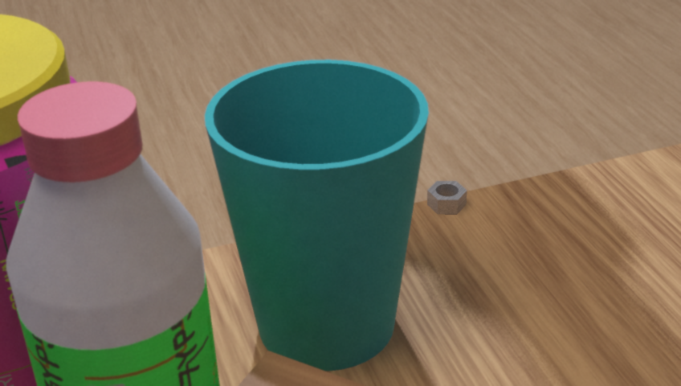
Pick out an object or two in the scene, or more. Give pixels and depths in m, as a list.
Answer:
- nut [446, 197]: 0.464 m
- cup [320, 215]: 0.332 m

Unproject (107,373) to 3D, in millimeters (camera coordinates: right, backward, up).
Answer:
(-64, -274, -49)

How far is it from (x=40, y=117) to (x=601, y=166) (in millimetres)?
319

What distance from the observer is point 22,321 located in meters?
0.279

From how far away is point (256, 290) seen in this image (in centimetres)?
37.2

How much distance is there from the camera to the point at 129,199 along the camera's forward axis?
262mm

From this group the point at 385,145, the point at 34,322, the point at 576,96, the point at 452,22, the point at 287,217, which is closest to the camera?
the point at 34,322

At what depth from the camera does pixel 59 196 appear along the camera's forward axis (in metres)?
0.258

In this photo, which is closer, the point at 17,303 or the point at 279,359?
the point at 17,303

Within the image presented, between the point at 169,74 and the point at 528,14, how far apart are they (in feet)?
2.704

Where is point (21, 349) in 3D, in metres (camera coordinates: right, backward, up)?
(-0.107, -0.336, -0.052)

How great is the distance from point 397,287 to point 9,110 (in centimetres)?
15.8

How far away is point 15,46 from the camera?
1.075 ft

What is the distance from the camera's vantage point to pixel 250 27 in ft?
7.426

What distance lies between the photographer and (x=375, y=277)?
1.179 feet

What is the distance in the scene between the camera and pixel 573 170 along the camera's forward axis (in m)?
0.497

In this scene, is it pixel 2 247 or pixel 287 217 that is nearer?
pixel 2 247

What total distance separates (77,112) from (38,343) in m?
0.067
